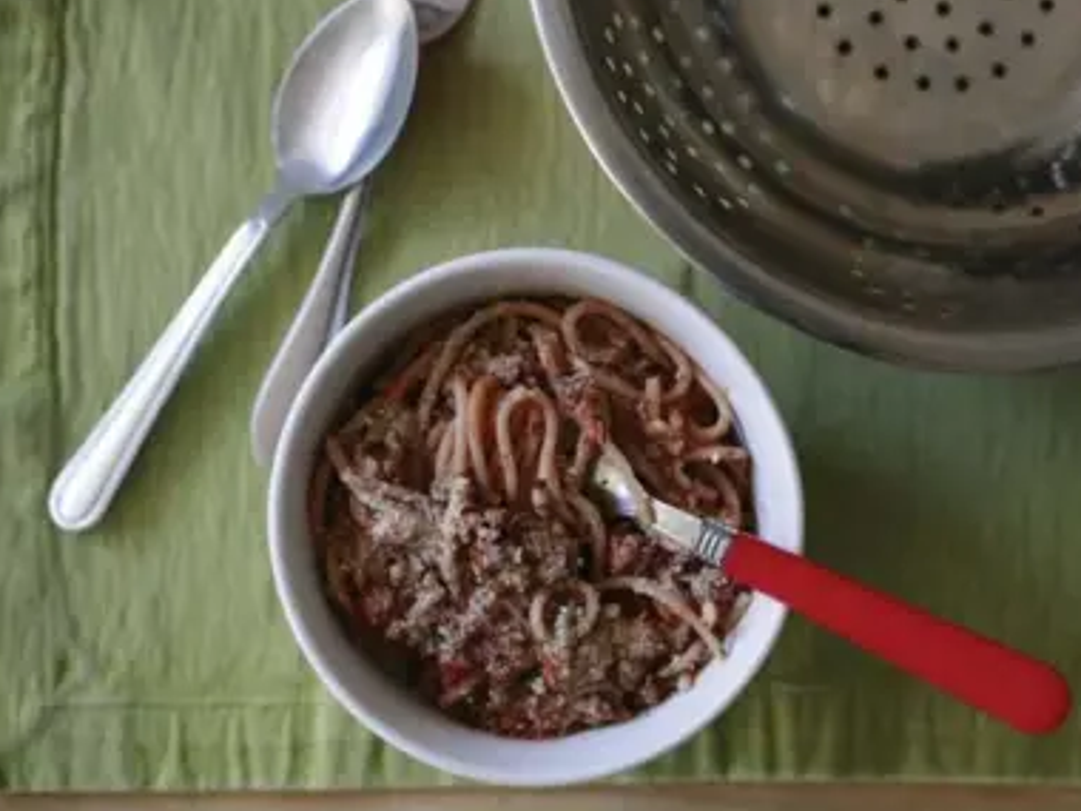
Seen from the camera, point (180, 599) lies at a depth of 82.1 cm.
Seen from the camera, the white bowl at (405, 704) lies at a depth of 77.9 cm.
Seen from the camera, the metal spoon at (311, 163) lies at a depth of 82.4 cm.
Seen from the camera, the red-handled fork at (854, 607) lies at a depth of 73.6 cm.
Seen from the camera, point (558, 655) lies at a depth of 77.3 cm.
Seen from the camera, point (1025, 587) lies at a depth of 82.3 cm.
